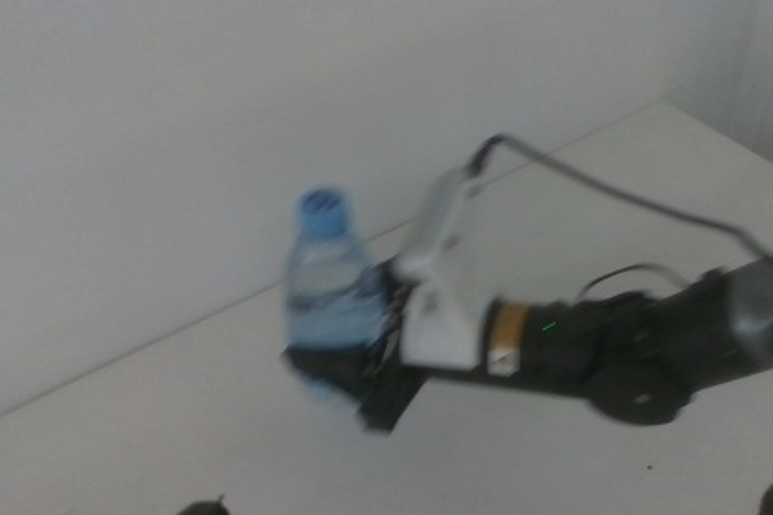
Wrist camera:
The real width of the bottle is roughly 5.7 centimeters.
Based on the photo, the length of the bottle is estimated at 10.3 centimeters.
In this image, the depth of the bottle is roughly 54.7 centimeters.
